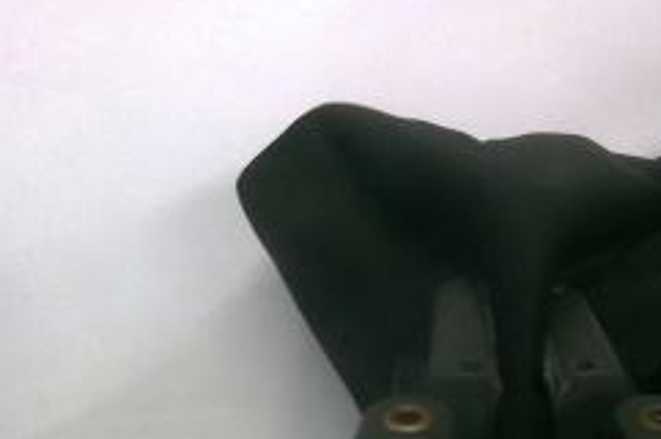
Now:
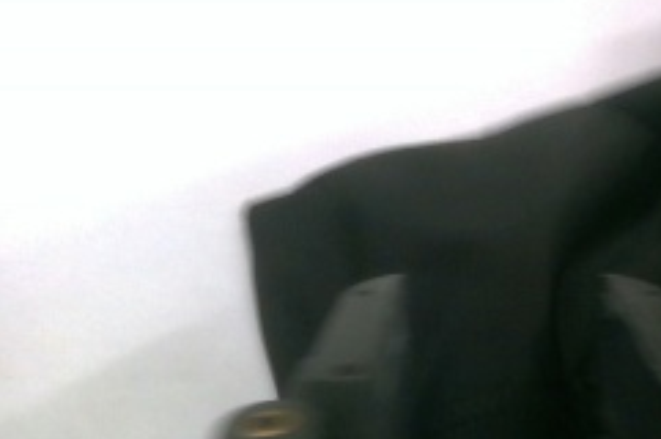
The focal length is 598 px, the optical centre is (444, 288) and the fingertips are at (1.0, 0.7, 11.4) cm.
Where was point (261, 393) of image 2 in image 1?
[274, 415]
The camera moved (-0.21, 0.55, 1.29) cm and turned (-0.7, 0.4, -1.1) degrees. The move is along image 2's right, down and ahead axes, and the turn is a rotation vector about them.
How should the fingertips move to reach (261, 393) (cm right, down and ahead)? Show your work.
Same point in image 1: (274, 415)
Lens distortion: small, but the point shifts too little to triangulate reliably
Depth by eye ~ 15.0 cm
Right of the camera = (x - centre x) * depth / focal length = (261 - 444) * 15.0 / 598 = -4.6 cm
Down from the camera = (y - centre y) * depth / focal length = (393 - 288) * 15.0 / 598 = 2.6 cm
From the fingertips = (right, down, depth) - fingertips = (-4.6, 2.6, 15.0) - (1.0, 0.7, 11.4) = (-5.6, 1.9, 3.6) cm
Between the fingers? no
